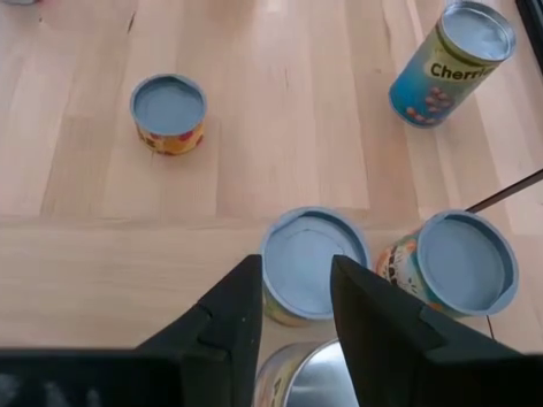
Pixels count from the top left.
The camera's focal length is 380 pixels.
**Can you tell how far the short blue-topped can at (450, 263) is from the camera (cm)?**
That's 22.3 centimetres.

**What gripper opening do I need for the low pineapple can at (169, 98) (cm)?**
About 6.0 centimetres, judging by the image.

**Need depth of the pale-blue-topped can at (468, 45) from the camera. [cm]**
Somewhere near 30.5 centimetres.

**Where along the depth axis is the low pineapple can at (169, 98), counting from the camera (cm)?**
Roughly 32.5 centimetres.

